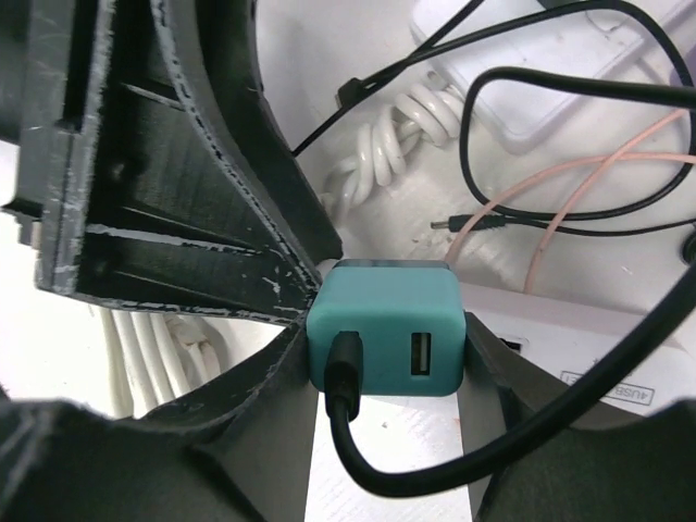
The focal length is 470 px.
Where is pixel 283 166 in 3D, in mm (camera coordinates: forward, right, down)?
(207, -27, -41)

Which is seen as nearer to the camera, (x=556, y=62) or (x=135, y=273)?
(x=135, y=273)

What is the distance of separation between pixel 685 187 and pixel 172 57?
0.661 ft

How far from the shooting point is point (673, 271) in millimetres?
190

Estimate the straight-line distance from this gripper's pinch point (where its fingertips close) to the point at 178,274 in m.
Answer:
0.067

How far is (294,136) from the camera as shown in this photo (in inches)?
9.96

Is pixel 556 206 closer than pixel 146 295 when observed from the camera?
No

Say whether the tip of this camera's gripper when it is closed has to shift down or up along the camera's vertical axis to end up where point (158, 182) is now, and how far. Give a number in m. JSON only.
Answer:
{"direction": "up", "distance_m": 0.042}

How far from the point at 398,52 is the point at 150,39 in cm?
14.3

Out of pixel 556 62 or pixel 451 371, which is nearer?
pixel 451 371

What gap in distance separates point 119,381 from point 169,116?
0.174 metres

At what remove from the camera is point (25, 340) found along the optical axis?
0.316 meters

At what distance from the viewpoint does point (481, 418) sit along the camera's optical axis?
0.097 metres

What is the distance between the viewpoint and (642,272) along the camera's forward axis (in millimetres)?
195

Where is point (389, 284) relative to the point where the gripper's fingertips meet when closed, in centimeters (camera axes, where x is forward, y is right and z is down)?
(-1.8, -0.2, -1.3)

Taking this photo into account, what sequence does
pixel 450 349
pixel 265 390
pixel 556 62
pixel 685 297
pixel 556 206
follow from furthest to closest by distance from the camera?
1. pixel 556 206
2. pixel 556 62
3. pixel 450 349
4. pixel 265 390
5. pixel 685 297

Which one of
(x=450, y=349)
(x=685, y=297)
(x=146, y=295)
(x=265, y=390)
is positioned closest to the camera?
(x=685, y=297)

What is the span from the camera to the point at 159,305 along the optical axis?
14.7cm

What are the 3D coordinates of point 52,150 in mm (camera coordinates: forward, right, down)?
(126, -74, -28)

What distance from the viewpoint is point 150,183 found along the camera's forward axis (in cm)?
13.9

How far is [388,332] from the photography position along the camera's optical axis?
0.378 ft

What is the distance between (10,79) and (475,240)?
0.179 meters

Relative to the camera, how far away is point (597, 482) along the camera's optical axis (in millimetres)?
48

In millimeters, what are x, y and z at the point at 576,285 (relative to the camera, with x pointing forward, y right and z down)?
(204, 104, 11)

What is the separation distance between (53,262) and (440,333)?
106 mm

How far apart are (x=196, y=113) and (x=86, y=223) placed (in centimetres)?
4.3

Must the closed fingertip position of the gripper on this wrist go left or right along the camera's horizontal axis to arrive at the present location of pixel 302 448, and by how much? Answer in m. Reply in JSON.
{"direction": "left", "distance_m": 0.024}
